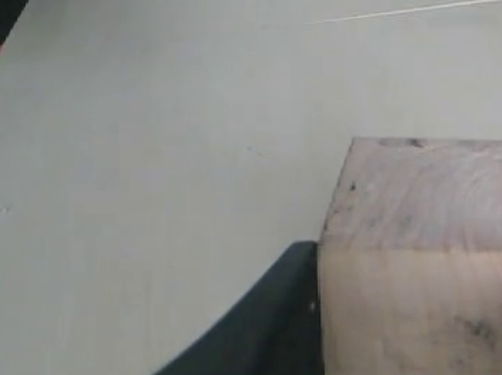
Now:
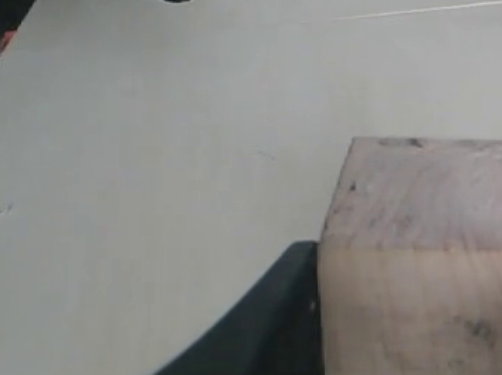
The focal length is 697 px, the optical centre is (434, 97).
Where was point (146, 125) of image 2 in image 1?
[136, 127]
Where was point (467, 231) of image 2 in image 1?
moved
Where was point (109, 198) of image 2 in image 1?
[105, 196]
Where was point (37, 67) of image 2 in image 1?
[26, 77]
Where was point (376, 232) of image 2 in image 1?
moved
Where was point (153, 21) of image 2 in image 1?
[137, 31]
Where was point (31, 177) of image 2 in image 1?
[28, 180]
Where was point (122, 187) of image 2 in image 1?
[116, 185]
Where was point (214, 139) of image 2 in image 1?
[203, 138]
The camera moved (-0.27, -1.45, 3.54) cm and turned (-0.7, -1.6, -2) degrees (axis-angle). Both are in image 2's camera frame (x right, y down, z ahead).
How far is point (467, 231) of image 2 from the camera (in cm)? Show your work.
Same point in image 1: it moved, so can't triangulate
Depth by eye: about 10.8 cm
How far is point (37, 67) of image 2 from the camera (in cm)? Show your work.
Same point in image 1: (26, 77)
Lens distortion: too large to triangulate
Depth by eye: about 73.0 cm
